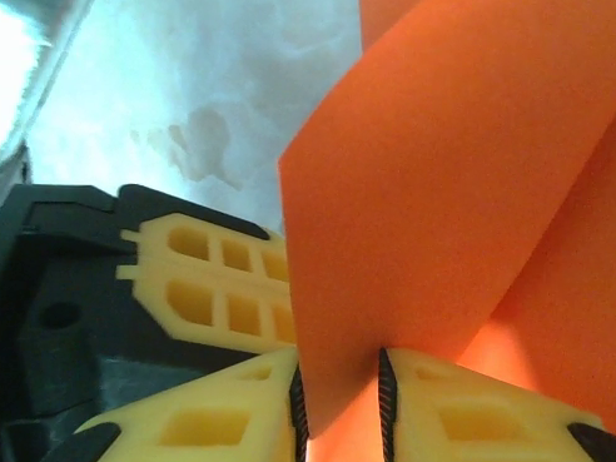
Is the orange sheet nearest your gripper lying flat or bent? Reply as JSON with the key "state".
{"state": "bent"}
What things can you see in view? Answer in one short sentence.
I can see bright orange sheets, the yellow and black jaws of a gripper, a black and yellow device with rectangular openings, and a pale, stained surface.
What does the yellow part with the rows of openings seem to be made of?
Plastic
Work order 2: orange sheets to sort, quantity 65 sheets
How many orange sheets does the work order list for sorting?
65 sheets
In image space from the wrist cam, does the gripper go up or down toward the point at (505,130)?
Up
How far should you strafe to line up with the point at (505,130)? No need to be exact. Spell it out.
Right: one inch
